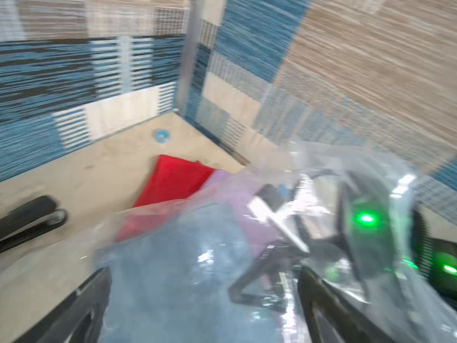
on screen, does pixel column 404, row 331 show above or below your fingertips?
below
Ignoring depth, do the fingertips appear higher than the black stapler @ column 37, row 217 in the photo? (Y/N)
N
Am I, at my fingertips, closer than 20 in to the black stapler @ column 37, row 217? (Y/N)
Y
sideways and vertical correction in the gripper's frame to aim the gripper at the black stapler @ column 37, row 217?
12.0 in left, 5.8 in down
